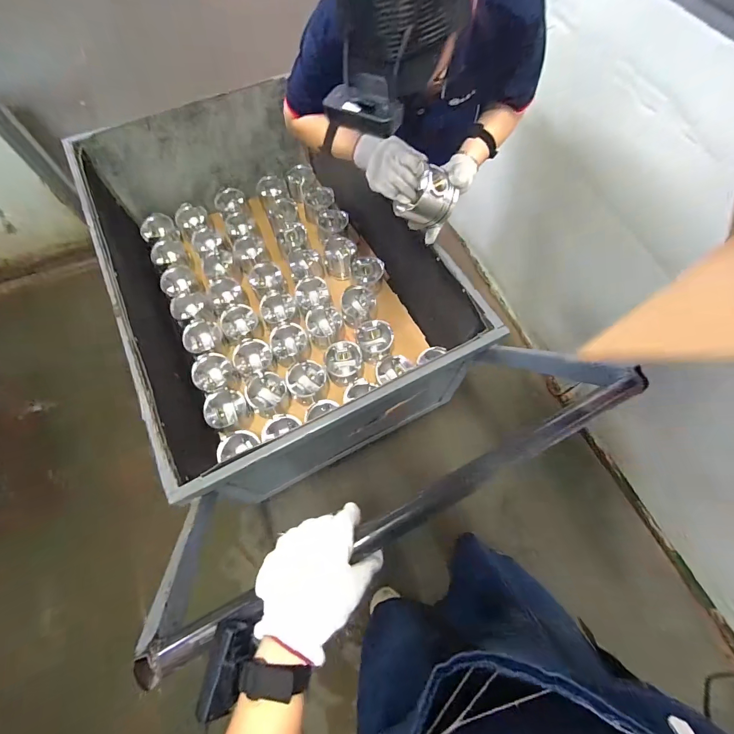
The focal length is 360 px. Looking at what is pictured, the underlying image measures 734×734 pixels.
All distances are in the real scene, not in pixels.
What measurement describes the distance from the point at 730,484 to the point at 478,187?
49.75 inches

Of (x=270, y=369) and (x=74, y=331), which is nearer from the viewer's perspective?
(x=270, y=369)

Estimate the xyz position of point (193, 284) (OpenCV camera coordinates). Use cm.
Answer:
(-58.0, -27.7, 119.9)

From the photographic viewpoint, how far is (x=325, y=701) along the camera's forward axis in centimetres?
103.2

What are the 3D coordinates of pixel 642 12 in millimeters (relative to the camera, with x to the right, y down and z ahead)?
(584, -752, 759)

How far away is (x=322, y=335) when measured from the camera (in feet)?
3.63

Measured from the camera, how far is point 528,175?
47.43 inches

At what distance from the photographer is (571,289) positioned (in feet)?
4.00

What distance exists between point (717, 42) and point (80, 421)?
8.050 ft

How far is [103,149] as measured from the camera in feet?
3.53

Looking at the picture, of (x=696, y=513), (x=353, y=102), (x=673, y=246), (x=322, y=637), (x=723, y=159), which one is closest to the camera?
(x=322, y=637)

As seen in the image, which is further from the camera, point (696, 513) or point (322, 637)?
point (696, 513)

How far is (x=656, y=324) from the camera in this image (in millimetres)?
374

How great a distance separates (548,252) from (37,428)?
216.6 centimetres

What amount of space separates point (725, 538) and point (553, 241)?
1.03 m

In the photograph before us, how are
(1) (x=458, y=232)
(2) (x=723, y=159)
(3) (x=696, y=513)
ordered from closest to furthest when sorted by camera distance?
1. (2) (x=723, y=159)
2. (3) (x=696, y=513)
3. (1) (x=458, y=232)

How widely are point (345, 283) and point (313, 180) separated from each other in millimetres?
518

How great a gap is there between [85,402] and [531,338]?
2143 mm

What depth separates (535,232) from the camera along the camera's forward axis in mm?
1272

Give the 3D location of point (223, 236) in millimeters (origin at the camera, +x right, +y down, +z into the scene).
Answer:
(-507, -461, 1265)

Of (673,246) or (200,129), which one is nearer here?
(673,246)

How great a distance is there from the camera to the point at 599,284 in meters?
1.12

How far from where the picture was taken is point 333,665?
109.5 centimetres
